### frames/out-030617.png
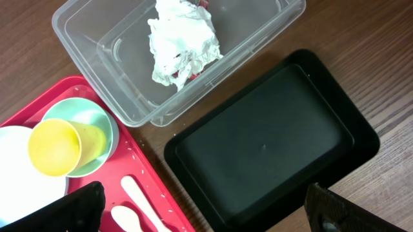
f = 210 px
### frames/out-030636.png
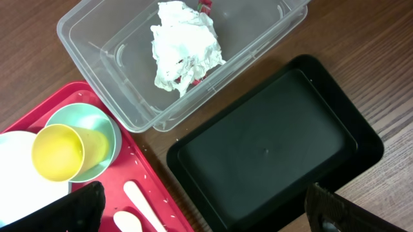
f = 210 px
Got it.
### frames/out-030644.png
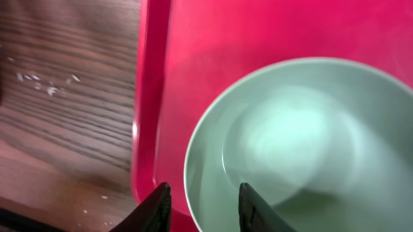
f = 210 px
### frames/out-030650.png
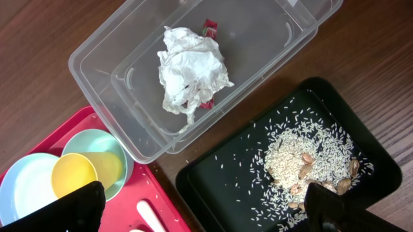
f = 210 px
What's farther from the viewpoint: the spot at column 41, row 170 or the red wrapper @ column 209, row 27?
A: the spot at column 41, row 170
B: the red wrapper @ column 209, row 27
A: the spot at column 41, row 170
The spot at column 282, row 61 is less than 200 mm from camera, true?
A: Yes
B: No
B: No
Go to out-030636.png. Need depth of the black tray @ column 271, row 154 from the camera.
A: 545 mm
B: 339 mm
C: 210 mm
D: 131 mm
B: 339 mm
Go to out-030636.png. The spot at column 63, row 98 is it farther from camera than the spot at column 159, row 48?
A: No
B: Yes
B: Yes
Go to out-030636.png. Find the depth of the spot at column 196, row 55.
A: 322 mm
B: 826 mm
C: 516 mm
A: 322 mm
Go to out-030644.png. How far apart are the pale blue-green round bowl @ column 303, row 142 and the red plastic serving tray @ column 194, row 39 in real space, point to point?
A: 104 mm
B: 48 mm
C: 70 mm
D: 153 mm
A: 104 mm
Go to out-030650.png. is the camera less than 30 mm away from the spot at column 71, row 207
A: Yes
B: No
B: No
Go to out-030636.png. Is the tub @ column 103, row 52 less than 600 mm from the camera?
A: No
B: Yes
B: Yes
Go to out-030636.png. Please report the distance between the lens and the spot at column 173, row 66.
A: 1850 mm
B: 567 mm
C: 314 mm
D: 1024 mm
C: 314 mm
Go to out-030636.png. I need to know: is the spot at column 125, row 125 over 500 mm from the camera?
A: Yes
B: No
B: No
